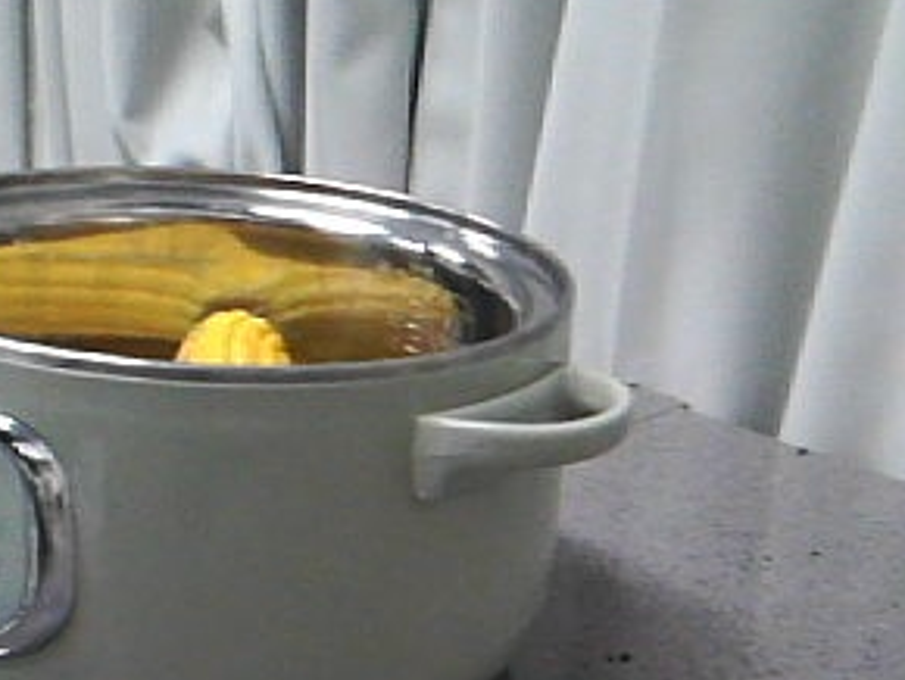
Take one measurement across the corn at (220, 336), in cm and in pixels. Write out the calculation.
True span ≈ 3.4 cm
Endpoints: (185, 336), (279, 336)
Apparent span = 279 - 185 = 94 px
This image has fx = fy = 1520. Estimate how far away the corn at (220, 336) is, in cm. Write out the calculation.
Depth = focal length × true span / apparent span = 1520 × 3.4 / 94 = 55.0 cm
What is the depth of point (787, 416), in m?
0.763
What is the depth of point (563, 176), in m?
0.821
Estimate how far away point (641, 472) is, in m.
0.701
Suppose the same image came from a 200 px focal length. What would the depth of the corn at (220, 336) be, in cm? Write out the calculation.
Depth = focal length × true span / apparent span = 200 × 3.4 / 94 = 7.2 cm
